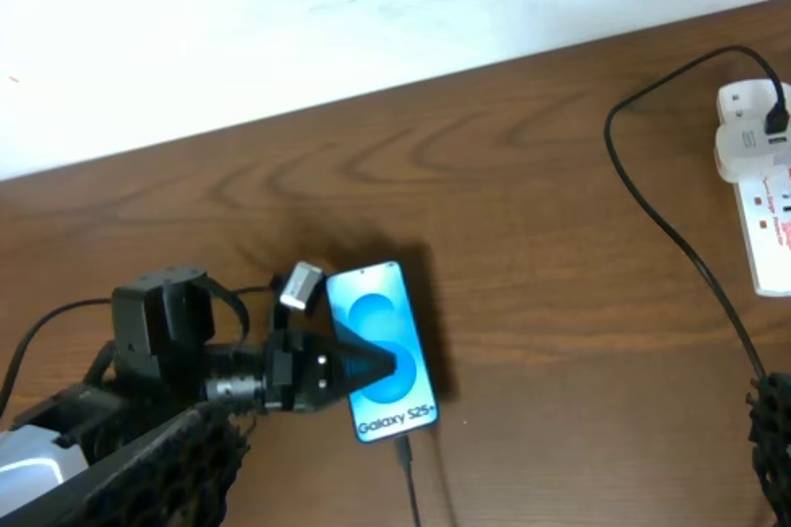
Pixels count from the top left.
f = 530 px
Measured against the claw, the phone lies left.
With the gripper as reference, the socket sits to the right.
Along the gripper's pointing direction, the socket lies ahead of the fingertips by 34 centimeters.
